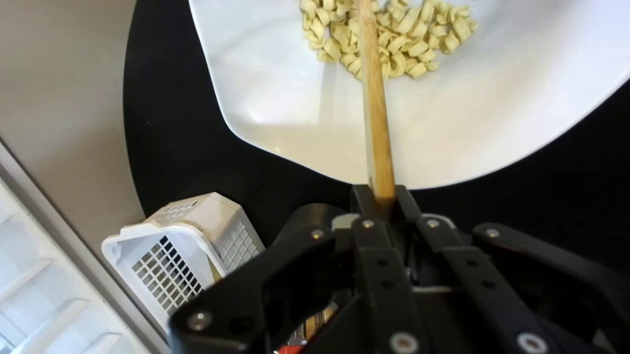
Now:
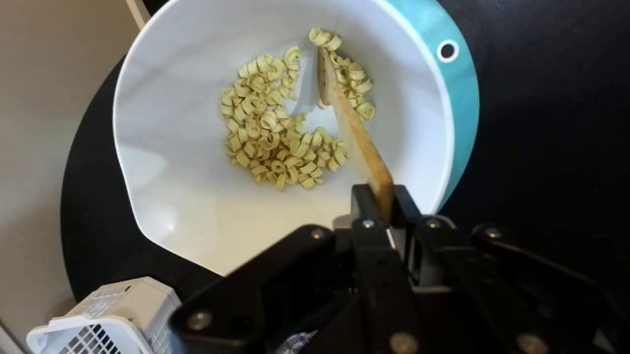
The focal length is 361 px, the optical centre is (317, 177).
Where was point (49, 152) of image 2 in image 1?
[115, 65]
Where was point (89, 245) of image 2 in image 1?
[156, 157]
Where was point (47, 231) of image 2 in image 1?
[115, 146]
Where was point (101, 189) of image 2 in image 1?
[166, 91]
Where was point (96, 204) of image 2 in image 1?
[162, 110]
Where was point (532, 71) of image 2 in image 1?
out of view
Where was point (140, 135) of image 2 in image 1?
out of view
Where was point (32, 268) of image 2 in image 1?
[103, 181]
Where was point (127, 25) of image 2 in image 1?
out of view
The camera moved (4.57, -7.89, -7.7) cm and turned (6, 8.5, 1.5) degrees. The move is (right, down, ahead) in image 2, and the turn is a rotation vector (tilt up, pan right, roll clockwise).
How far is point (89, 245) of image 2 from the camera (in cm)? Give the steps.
Match in image 1: (156, 157)
Lens distortion: small
With the camera's turn undone = (156, 157) rotated by (-6, -8.5, -1.5) degrees = (87, 200)
Parallax in y = 200 - 245 = -45 px
Pixels from centre = 200 - 177 = 23 px
Depth = (focal length × move down - pixels from centre × move ahead) / parallax = (361 × (-7.89) - 23 × (-7.7)) / (-45) = (-2848.29 - (-177.1)) / (-45) = -2671.19 / (-45) = 59.4 cm
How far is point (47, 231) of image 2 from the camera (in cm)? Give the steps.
Match in image 1: (115, 146)
Lens distortion: small
With the camera's turn undone = (115, 146) rotated by (-6, -8.5, -1.5) degrees = (38, 189)
Parallax in y = 189 - 231 = -42 px
Pixels from centre = 189 - 177 = 12 px
Depth = (focal length × move down - pixels from centre × move ahead) / parallax = (361 × (-7.89) - 12 × (-7.7)) / (-42) = (-2848.29 - (-92.4)) / (-42) = -2755.89 / (-42) = 65.6 cm
